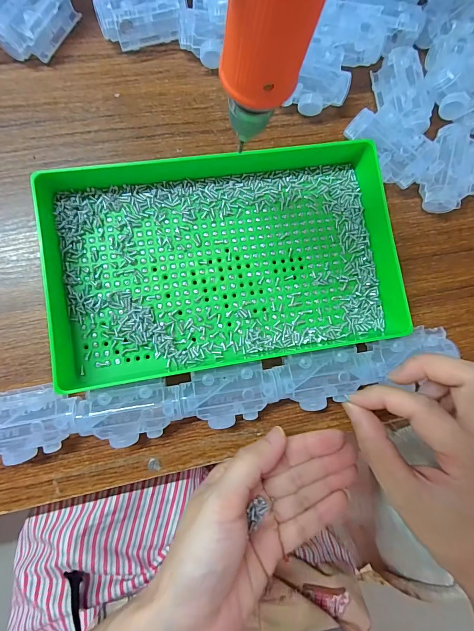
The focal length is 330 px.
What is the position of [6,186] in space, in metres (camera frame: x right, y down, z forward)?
(-0.177, -0.099, 0.241)

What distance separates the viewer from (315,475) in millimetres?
226

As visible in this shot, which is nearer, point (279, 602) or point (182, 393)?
point (182, 393)

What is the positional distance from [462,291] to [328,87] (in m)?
0.204

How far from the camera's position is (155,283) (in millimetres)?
241

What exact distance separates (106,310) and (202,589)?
0.177 metres

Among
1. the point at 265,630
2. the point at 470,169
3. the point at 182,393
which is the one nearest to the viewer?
the point at 182,393

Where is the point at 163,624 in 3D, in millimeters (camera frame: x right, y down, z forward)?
(-38, 159, 173)

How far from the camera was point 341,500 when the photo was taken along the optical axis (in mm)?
227

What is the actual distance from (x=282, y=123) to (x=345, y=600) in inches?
17.82

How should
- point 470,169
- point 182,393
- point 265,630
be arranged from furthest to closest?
point 265,630 > point 470,169 > point 182,393

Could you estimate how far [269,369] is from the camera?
0.794ft

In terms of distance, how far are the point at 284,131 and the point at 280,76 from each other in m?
0.159

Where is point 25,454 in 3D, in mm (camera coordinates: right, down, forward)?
(-143, 93, 219)

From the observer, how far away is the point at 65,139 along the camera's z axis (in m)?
0.251

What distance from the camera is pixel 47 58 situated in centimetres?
24.7

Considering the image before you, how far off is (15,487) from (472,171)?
42.0cm

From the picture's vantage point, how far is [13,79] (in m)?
0.246

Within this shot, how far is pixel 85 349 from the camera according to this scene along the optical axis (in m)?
0.233

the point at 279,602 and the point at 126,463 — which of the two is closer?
the point at 126,463

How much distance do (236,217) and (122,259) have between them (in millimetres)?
92

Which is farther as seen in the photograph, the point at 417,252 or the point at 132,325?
the point at 417,252

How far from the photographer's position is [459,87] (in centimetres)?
25.5
